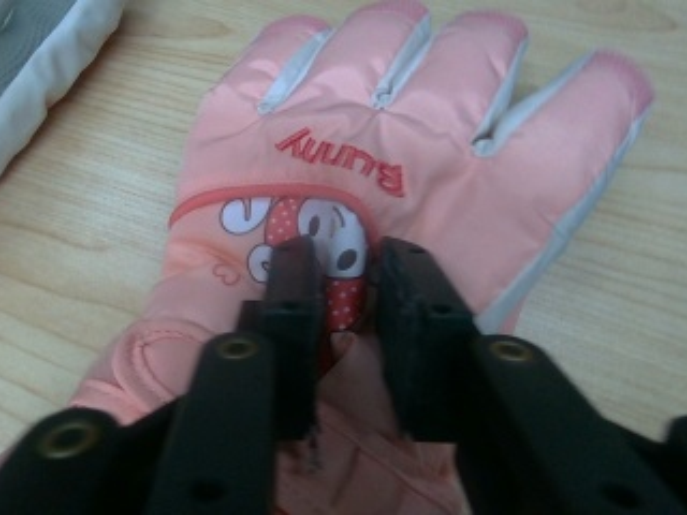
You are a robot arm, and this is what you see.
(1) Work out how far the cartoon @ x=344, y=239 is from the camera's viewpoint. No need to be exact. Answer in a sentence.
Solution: The z-distance from the camera to the cartoon @ x=344, y=239 is 4 in.
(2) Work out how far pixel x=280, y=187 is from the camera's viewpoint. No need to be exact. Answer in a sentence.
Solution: The z-distance from the camera to pixel x=280, y=187 is 4 in.
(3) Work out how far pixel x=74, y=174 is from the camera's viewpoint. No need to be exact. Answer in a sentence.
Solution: The z-distance from the camera to pixel x=74, y=174 is 6 in.
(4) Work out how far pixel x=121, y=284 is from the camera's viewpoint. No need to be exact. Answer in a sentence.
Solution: The z-distance from the camera to pixel x=121, y=284 is 5 in.
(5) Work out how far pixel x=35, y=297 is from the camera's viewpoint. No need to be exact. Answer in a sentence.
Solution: The z-distance from the camera to pixel x=35, y=297 is 5 in.
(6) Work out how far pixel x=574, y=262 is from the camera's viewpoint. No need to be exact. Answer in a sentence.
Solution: The z-distance from the camera to pixel x=574, y=262 is 6 in.
